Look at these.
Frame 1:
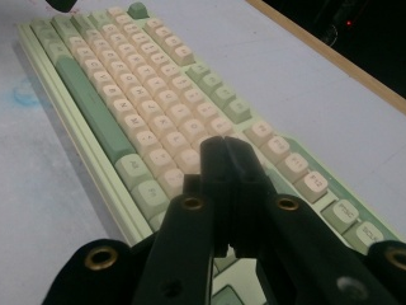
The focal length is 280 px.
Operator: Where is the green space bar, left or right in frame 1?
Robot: left
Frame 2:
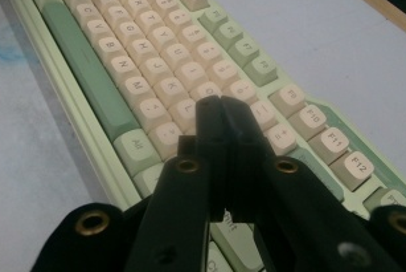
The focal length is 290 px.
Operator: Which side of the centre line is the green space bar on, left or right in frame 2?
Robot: left
